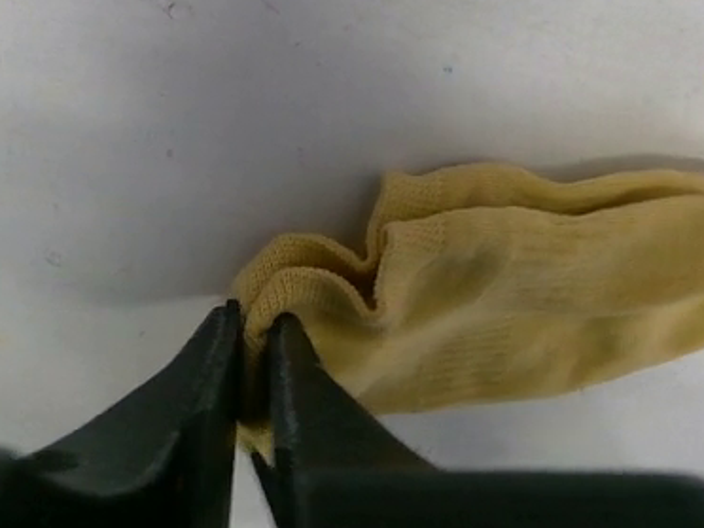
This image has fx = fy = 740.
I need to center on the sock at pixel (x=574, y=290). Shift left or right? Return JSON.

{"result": "right"}

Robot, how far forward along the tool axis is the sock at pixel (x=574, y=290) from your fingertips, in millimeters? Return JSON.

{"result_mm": 18}

